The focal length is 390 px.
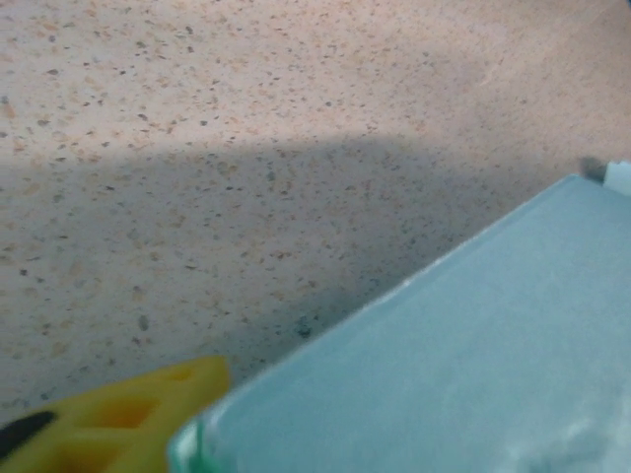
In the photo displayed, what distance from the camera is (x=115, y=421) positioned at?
72 mm

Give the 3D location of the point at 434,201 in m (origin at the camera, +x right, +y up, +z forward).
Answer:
(0.071, 0.021, 0.230)

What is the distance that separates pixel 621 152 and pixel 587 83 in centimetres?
8.1

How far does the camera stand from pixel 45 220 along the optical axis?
134 millimetres

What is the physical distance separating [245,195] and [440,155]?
138mm

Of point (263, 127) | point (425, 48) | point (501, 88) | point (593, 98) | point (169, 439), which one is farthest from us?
point (593, 98)

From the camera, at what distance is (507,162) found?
11.06 inches

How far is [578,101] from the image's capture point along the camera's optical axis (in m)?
0.374

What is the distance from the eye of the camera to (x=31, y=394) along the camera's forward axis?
11.8 centimetres

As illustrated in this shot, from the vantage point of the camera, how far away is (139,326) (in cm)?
13.7

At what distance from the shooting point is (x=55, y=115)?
0.482 ft

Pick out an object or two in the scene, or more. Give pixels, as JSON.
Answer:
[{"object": "broad teal panel", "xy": [473, 364]}]

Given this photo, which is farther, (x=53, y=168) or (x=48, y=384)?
(x=53, y=168)

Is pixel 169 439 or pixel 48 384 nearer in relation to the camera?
pixel 169 439

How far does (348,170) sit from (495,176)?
0.125 m

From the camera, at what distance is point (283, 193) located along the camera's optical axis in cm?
18.3

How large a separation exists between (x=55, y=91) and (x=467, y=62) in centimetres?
28.0

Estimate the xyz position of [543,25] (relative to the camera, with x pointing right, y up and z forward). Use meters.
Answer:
(0.237, 0.219, 0.394)
